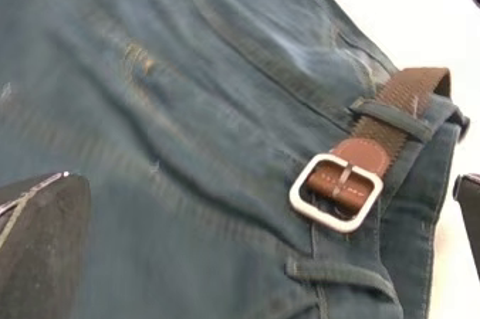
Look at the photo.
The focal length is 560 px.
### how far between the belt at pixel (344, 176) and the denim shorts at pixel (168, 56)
Measured point to point, the belt at pixel (344, 176) and the denim shorts at pixel (168, 56) are 11.9 cm apart.

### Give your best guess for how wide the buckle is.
The breadth of the buckle is about 4.1 cm.

